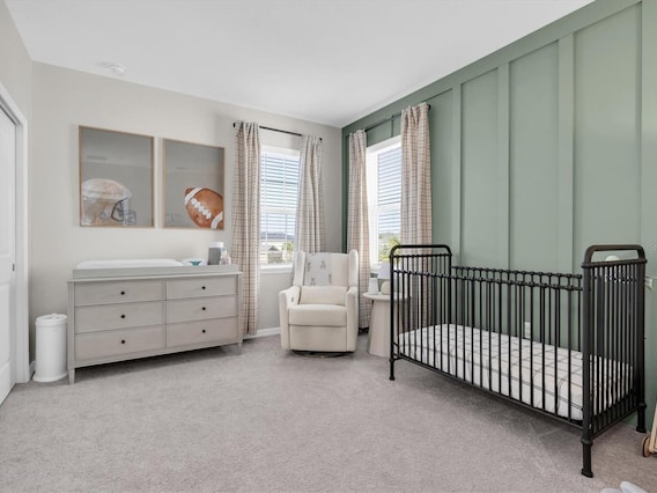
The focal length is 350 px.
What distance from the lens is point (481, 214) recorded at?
2.85 m

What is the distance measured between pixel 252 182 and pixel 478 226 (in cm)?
218

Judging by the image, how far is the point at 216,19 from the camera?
230 cm

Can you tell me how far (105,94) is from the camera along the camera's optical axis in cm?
306

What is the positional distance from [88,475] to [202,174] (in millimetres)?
2642

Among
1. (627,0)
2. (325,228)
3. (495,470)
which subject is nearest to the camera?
(495,470)

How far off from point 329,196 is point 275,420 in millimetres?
2846

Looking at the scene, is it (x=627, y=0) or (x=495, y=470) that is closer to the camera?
(x=495, y=470)

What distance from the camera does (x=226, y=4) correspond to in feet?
7.07

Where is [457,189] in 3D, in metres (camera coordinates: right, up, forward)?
(1.08, 0.48, 3.02)

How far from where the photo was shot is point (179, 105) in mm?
3392

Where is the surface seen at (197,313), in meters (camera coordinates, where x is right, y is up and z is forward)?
(-1.12, -0.56, 2.99)

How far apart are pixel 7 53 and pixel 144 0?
3.08 ft

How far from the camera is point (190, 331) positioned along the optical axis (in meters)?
2.95

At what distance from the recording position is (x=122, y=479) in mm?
1490

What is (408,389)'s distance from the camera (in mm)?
2457

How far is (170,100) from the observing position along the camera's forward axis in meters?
3.34

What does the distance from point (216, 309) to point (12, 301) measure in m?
1.41

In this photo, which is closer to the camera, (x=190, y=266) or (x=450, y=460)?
(x=450, y=460)

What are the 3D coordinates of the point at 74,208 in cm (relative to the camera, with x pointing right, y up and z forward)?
(-214, 32, 294)

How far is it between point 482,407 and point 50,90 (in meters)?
3.98

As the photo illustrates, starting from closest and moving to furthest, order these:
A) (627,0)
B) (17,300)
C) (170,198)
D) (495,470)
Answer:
(495,470) < (627,0) < (17,300) < (170,198)
